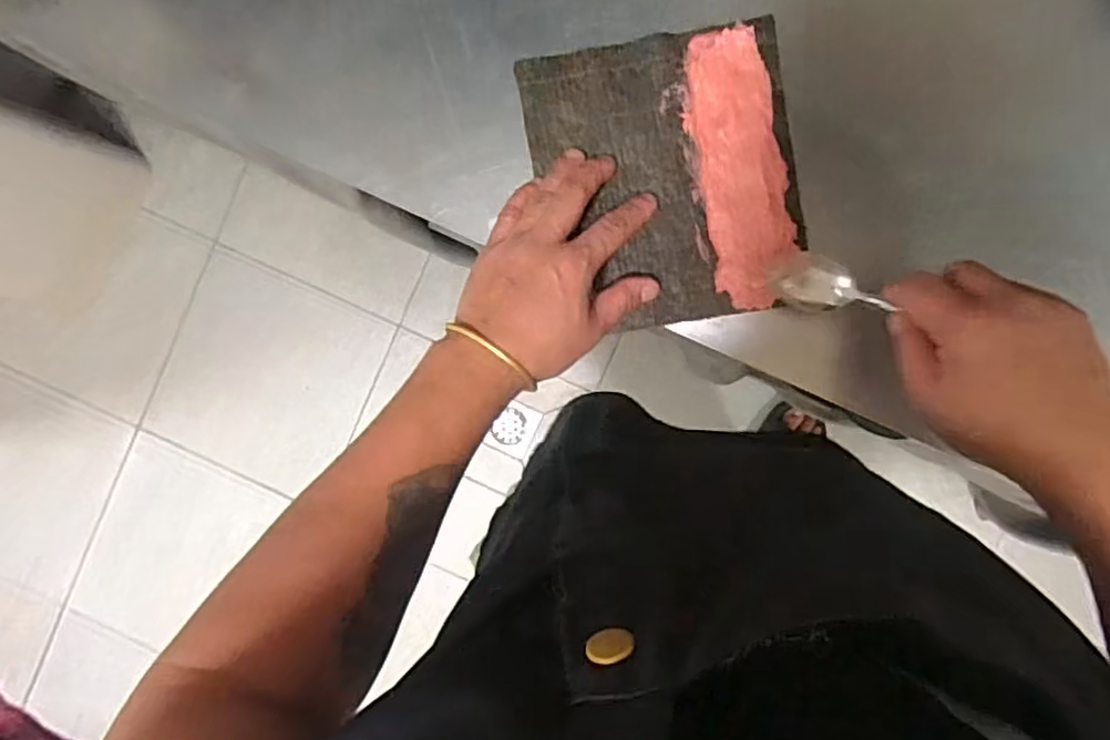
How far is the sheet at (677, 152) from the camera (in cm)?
49.2
